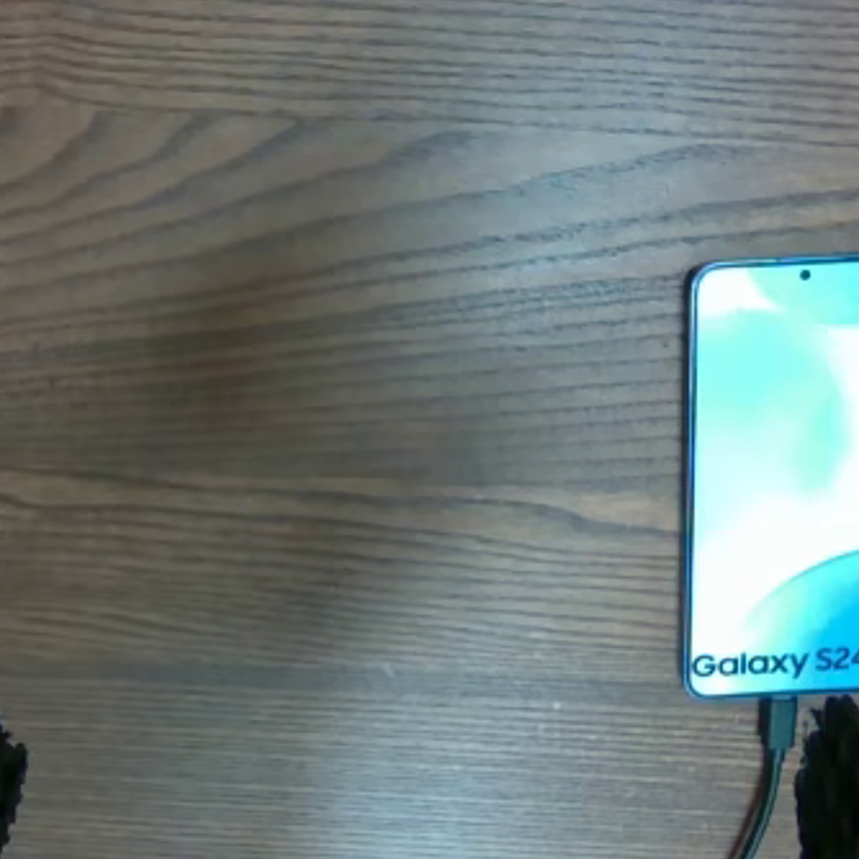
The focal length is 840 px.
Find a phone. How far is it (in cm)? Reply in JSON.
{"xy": [795, 320], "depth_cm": 27.7}
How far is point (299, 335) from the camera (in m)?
0.285
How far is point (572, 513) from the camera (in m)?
0.300
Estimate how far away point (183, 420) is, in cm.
29.1
